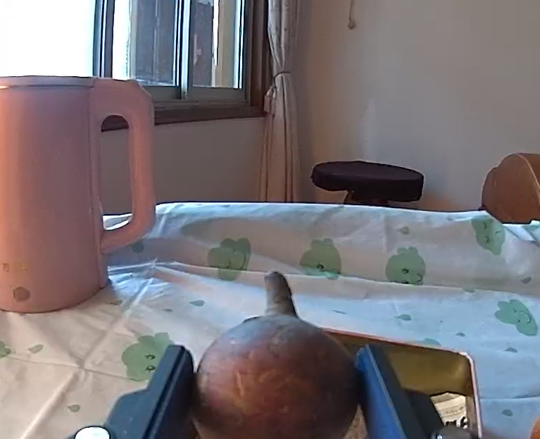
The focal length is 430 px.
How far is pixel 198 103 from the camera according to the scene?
1.903m

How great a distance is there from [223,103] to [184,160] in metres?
0.475

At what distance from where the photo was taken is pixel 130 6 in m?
1.492

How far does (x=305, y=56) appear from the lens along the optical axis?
2591 mm

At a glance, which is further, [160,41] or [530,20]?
[530,20]

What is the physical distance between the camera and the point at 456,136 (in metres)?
2.371

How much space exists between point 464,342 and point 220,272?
24.4 cm

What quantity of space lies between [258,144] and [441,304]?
2106 mm

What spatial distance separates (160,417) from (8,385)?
23.9 centimetres

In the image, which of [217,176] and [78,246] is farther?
[217,176]

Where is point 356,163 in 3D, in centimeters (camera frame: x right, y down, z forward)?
(49.3, -32.0, 241.5)

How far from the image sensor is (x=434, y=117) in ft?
7.862

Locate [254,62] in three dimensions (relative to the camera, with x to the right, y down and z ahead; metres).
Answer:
(-0.089, -0.893, 2.335)

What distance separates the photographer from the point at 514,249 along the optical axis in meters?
0.446

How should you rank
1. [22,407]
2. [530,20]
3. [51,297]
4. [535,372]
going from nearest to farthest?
[22,407], [535,372], [51,297], [530,20]

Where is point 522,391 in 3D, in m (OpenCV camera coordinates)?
(0.185, 0.123, 0.257)

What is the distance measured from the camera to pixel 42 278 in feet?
1.150

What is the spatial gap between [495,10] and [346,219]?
2.382m

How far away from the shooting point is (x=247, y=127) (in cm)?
229.4

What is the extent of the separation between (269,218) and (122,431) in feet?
1.329

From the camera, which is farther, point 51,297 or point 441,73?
point 441,73

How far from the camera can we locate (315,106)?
2.659 m

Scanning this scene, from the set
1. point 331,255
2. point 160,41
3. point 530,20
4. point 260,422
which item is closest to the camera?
point 260,422
